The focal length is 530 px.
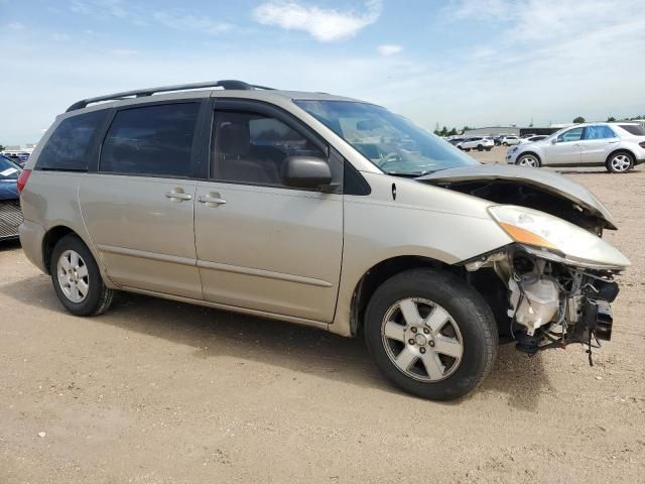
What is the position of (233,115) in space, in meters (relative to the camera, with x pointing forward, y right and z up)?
(3.80, -0.64, 0.90)

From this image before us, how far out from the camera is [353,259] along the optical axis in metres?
3.23

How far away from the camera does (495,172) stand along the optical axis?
313 centimetres

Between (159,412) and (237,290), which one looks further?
(237,290)

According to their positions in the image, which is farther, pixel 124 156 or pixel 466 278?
pixel 124 156

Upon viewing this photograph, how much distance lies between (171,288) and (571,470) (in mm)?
2931

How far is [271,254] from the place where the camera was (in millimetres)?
3504

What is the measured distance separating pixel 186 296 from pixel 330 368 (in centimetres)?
125

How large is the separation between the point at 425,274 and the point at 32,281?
499cm

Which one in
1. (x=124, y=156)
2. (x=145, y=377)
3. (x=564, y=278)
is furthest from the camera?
(x=124, y=156)

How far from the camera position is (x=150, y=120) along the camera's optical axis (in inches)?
167

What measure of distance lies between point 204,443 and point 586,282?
7.45 ft

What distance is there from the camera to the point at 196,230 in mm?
3799

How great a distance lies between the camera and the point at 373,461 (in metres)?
2.61

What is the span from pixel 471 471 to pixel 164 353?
94.8 inches

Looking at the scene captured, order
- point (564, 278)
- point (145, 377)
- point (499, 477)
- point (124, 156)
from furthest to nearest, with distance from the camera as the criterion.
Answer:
point (124, 156)
point (145, 377)
point (564, 278)
point (499, 477)

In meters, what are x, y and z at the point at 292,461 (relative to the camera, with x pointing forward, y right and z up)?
(2.63, -0.15, -1.09)

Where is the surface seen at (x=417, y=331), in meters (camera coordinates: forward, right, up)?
(3.11, 0.56, -0.52)

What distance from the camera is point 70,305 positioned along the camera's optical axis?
4.83m

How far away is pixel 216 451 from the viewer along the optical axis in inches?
107

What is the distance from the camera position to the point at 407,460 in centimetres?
262

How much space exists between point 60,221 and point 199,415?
2.54m
